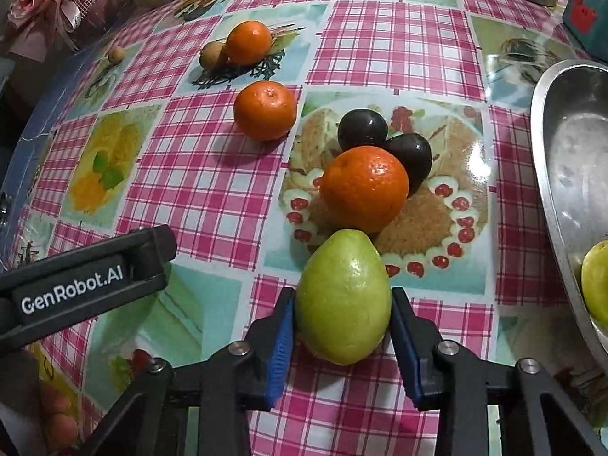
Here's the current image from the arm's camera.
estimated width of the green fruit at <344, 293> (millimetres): 36
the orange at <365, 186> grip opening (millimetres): 37
